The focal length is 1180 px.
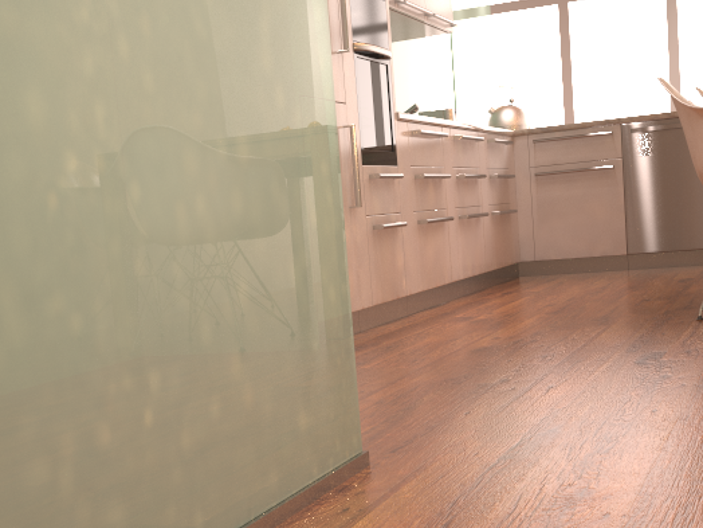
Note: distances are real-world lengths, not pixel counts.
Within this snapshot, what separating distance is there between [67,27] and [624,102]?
37.5ft

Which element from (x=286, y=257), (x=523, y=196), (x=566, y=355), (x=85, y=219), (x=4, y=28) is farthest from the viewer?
(x=523, y=196)

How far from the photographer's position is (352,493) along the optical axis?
197cm

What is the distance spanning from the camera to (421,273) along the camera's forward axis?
5564mm

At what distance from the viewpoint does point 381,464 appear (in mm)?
2193

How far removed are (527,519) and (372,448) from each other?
2.16 feet

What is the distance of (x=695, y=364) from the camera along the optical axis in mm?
3172

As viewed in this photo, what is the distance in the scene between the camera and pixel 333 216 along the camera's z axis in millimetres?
2119

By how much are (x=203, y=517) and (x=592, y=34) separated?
11386 mm

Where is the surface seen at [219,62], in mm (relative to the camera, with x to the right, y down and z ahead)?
(-191, -288, 1727)

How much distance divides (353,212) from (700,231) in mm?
3156

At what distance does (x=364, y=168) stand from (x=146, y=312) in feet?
11.3

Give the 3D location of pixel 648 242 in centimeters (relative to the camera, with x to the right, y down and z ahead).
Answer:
(175, -11, 727)

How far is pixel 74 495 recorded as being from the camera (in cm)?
130

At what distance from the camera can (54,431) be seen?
4.16ft

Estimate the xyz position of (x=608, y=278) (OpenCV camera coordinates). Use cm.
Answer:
(140, 9, 671)

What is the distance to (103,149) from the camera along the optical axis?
1.41 metres

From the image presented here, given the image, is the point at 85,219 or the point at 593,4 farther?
the point at 593,4

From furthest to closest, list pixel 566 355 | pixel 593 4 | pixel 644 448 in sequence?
pixel 593 4 > pixel 566 355 > pixel 644 448

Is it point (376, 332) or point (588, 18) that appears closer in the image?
point (376, 332)

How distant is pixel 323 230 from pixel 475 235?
452 cm

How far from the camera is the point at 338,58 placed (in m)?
4.69

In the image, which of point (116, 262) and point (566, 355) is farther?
point (566, 355)
